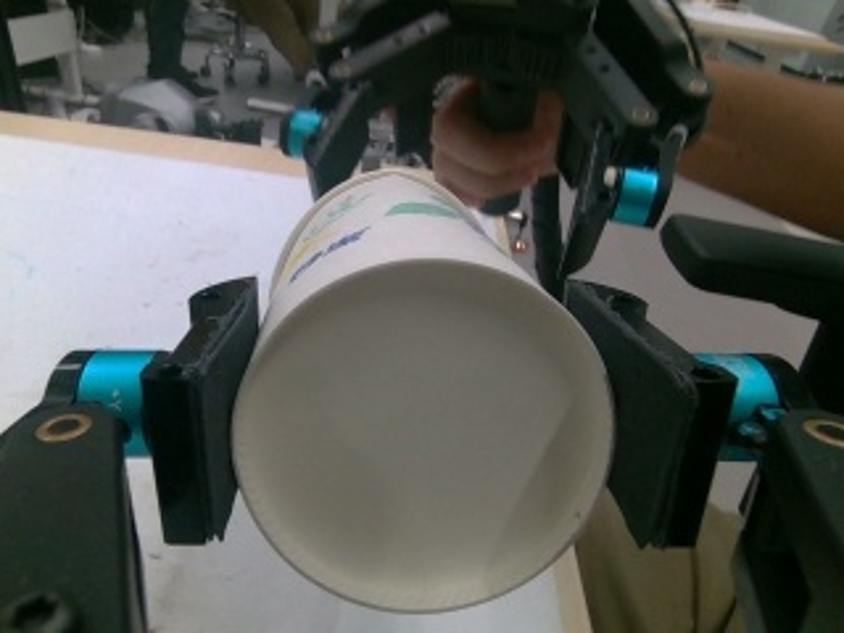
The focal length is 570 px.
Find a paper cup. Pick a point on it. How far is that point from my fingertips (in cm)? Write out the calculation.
Where the fingertips would meet: at (411, 348), depth ≈ 11.2 cm
Paper cup: at (423, 410), depth ≈ 8.2 cm
Forward = object depth - fingertip depth = 8.2 - 11.2 = -3.0 cm
Right of the fingertips ≈ -0.1 cm
Down from the fingertips ≈ 0.7 cm
Distance = √(forward² + right² + down²) = √((-3.0)² + (-0.1)² + 0.7²) = 3.1 cm
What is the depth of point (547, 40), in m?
0.19
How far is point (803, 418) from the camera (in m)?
0.07
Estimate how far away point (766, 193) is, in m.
0.33
